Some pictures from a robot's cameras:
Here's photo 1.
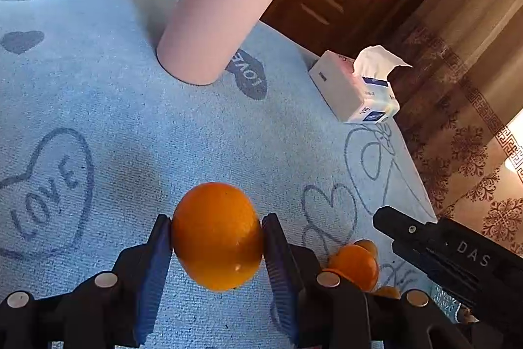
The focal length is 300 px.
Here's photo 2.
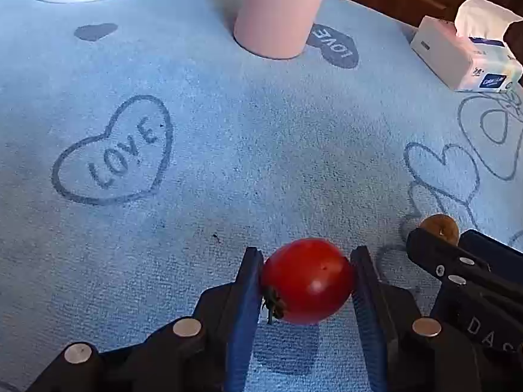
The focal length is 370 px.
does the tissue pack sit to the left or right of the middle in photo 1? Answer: right
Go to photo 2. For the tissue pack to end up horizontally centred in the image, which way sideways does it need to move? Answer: left
